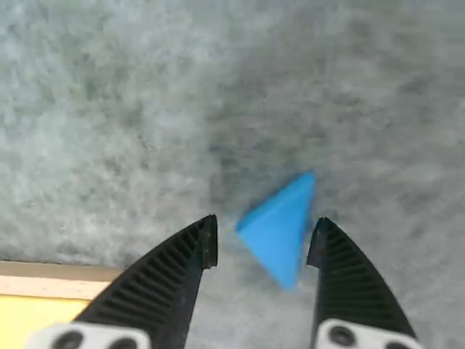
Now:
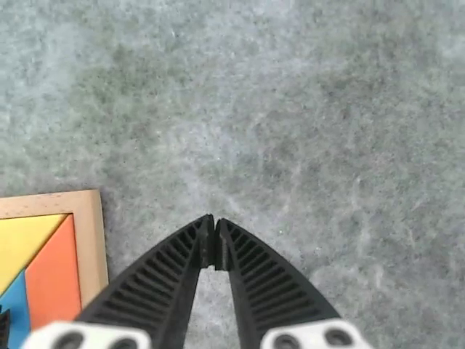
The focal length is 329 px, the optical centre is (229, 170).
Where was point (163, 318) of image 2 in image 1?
on the gripper
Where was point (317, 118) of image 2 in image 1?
[383, 230]
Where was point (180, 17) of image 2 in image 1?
[231, 75]
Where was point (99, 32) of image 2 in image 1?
[108, 78]
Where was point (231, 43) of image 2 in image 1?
[297, 124]
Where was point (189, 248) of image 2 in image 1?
on the gripper
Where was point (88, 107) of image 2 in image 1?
[95, 176]
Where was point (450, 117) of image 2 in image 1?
out of view
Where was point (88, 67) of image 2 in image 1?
[94, 125]
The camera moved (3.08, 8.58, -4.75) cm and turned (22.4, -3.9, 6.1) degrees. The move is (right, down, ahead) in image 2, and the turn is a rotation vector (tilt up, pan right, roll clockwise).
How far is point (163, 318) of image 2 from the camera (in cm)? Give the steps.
Match in image 1: it moves with the camera, so can't triangulate
Depth by eye: about 7.9 cm
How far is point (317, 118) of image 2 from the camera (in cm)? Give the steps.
Match in image 1: (383, 230)
Lens distortion: small
With the camera's turn undone = (383, 230) rotated by (-22.4, 3.9, -6.1) degrees = (454, 364)
Disparity in y = 364 - 118 = 246 px
Pixels from centre = 364 - 170 = 194 px
Depth = (focal length * move down - pixels from centre * move ahead) / disparity = (329 * 8.58 - 194 * (-4.75)) / 246 = (2822.82 - (-921.5)) / 246 = 3744.32 / 246 = 15.2 cm
